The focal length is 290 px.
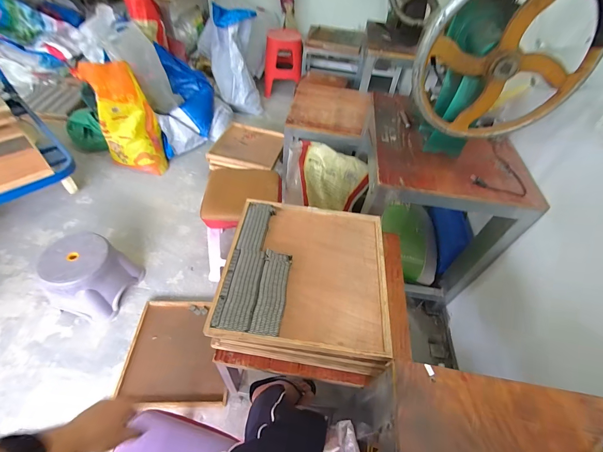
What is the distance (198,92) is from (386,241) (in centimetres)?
177.0

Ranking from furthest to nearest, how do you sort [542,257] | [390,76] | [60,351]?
[390,76]
[60,351]
[542,257]

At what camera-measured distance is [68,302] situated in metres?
1.234

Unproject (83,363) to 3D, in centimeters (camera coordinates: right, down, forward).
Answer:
(-87.6, 55.2, 117.7)

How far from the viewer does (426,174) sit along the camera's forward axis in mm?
937

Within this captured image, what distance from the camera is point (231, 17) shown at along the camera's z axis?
2118 millimetres

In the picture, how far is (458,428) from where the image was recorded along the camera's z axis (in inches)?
18.50

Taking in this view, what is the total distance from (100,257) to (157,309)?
0.317 metres

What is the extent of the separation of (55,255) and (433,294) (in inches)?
63.70

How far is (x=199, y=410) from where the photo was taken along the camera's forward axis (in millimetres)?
1088

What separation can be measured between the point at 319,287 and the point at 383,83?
1.588m

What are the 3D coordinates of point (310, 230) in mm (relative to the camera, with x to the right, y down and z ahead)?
(24, 14, 833)

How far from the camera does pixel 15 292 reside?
134.3cm

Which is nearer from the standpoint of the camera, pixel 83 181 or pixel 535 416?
pixel 535 416

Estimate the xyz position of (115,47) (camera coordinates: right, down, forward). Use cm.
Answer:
(-100.2, -95.8, 157.5)

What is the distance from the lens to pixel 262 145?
1789mm

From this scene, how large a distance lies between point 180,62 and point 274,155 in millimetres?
1010

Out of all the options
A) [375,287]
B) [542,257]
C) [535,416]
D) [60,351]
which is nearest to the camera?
[535,416]

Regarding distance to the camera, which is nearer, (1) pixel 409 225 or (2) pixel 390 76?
(1) pixel 409 225

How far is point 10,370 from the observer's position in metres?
1.130

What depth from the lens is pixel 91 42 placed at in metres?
1.771

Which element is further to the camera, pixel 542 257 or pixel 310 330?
pixel 542 257

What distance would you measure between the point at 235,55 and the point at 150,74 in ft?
2.456
